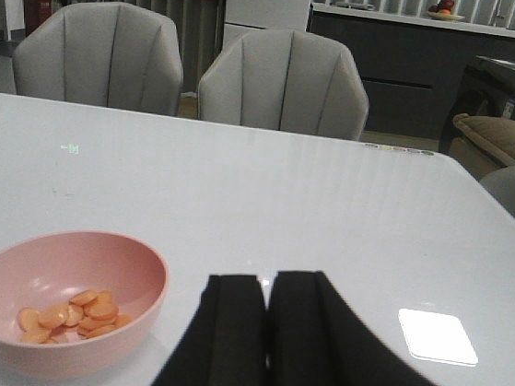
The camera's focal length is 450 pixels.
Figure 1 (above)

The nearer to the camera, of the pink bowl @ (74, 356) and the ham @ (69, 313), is the pink bowl.
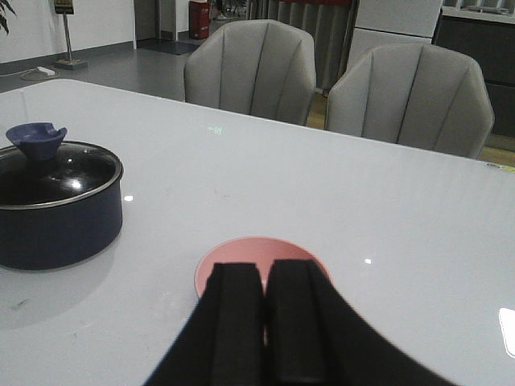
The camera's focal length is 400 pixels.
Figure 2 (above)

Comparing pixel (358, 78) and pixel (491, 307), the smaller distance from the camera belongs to pixel (491, 307).
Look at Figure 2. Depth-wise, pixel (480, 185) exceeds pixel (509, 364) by 0.355 m.
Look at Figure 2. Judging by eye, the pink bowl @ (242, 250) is 0.437 m from the camera.
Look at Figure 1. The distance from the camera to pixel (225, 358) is 0.081 m.
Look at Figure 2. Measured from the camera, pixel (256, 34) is 1.410 m away.
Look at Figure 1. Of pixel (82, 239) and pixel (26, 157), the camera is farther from pixel (26, 157).
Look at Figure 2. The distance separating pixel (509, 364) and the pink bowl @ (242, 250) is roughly 0.289 m.
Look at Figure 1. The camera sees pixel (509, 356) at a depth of 0.404 m.
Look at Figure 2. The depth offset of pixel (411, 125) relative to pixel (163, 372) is 1.193 m.
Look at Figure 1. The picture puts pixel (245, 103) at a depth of 1.305 m.
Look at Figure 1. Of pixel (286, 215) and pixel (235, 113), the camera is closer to pixel (286, 215).
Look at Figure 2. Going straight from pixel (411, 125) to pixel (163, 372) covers 1.317 m.
